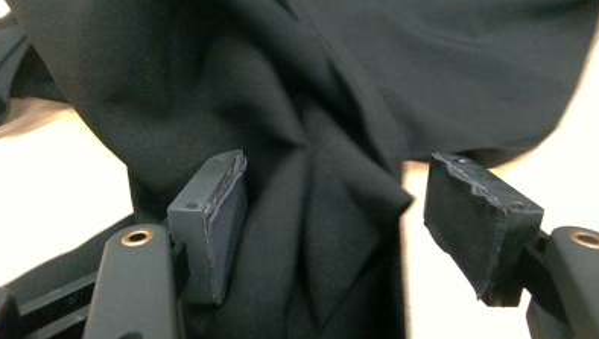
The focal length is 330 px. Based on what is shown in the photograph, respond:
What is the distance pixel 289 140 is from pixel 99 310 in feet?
0.244

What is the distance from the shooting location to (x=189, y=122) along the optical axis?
0.115m

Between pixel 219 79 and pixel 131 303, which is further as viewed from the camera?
pixel 219 79

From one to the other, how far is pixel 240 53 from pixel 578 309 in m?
0.109

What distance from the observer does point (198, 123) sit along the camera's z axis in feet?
0.375

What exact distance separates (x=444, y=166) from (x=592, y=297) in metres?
0.044

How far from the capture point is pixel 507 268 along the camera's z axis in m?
0.070

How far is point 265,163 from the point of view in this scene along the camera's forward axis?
112 millimetres

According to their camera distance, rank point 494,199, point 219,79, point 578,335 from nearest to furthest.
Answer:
1. point 578,335
2. point 494,199
3. point 219,79

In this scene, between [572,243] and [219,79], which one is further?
[219,79]

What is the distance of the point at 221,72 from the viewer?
0.114 m

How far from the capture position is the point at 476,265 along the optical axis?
7.5 cm

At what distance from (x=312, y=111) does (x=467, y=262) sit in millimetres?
77

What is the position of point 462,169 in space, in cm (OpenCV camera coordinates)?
(4.2, 0.0, 8.4)

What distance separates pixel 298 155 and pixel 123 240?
0.202 feet

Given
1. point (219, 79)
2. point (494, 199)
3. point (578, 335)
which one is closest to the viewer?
point (578, 335)

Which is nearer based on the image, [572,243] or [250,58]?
[572,243]

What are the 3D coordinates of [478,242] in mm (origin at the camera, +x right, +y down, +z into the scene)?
(41, 17, 74)

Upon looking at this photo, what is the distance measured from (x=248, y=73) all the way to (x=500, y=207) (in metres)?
0.085

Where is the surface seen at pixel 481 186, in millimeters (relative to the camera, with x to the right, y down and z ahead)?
(42, 4, 76)

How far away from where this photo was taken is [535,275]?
0.064 meters

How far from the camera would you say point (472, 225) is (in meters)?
0.077

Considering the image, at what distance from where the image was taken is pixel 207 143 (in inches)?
4.45
